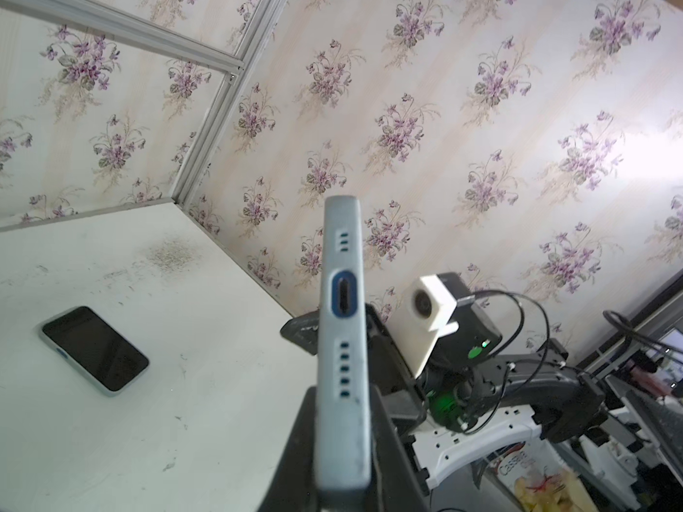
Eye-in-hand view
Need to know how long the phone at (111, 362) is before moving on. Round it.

0.15 m

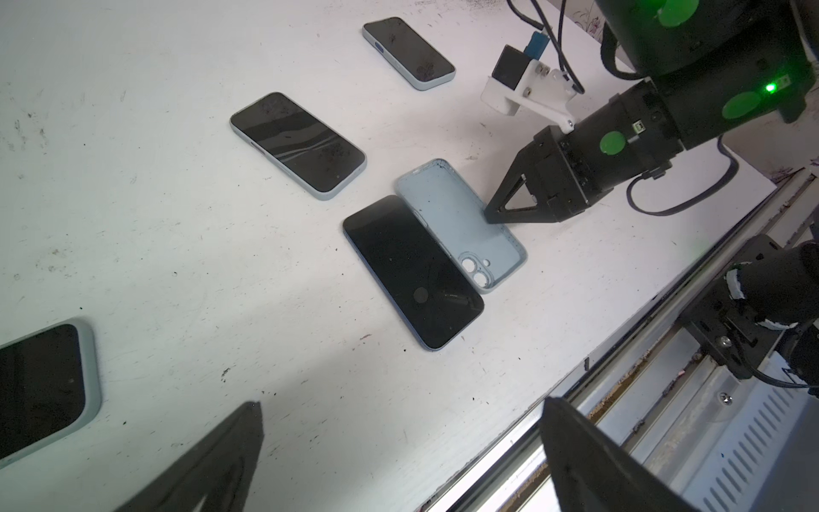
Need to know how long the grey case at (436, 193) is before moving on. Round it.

0.15 m

